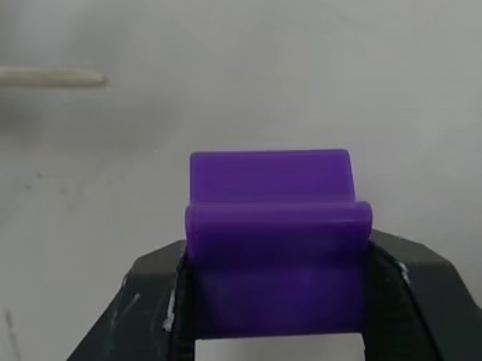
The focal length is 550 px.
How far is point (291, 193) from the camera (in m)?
0.10
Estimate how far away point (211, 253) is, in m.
0.09
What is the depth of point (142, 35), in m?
0.19
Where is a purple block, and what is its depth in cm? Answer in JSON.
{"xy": [272, 242], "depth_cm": 8.5}
